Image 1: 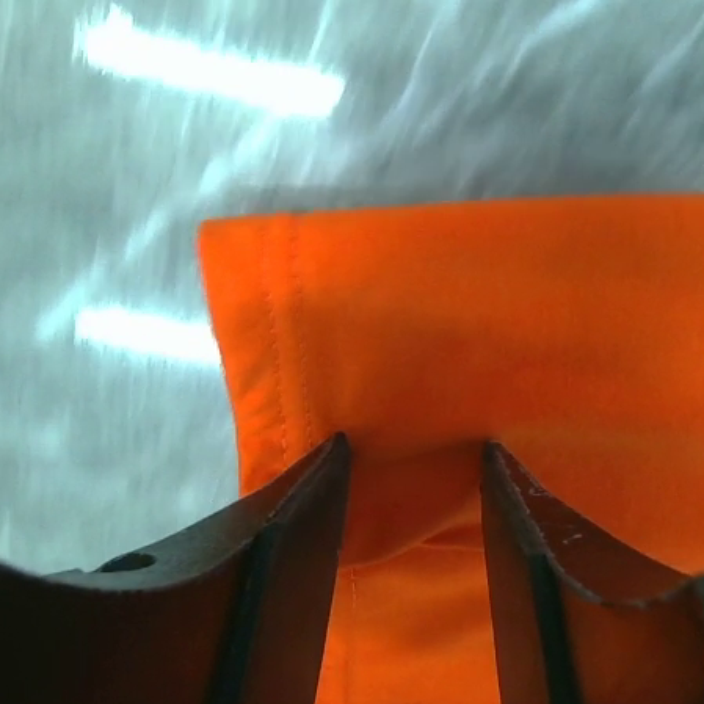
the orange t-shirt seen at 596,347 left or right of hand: Right.
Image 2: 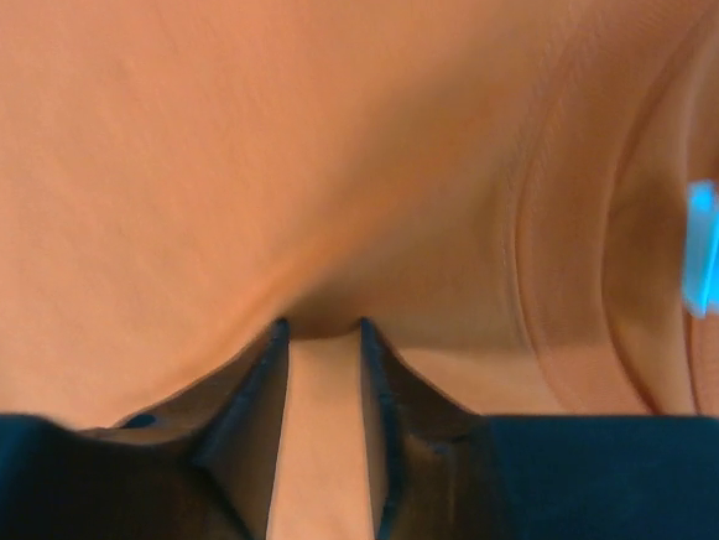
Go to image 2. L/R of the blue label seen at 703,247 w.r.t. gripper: Right.
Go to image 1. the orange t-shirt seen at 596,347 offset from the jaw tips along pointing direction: 1.4 cm.
